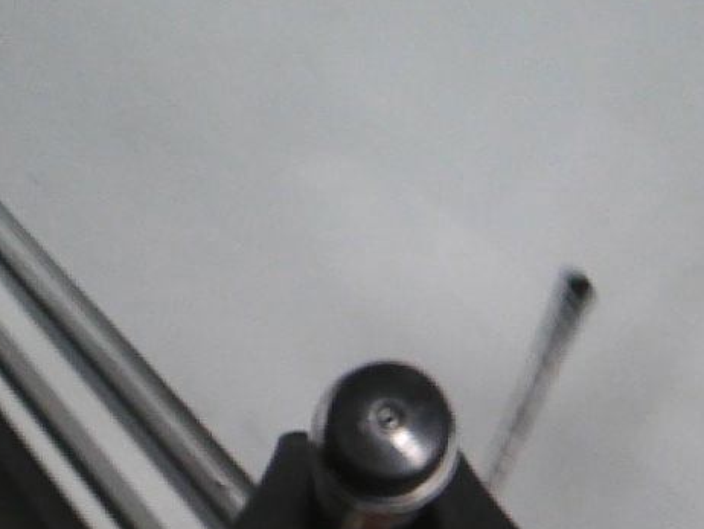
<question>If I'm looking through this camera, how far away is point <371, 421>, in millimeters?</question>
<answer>Roughly 89 mm.</answer>
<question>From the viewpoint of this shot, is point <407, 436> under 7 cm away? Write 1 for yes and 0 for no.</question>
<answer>0</answer>
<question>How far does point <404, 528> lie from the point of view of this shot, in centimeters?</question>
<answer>Roughly 9 cm.</answer>
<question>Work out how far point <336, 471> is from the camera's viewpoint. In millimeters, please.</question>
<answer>Roughly 86 mm.</answer>
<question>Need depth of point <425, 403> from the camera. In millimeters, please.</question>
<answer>Roughly 91 mm.</answer>
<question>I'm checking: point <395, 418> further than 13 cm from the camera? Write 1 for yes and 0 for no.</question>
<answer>0</answer>
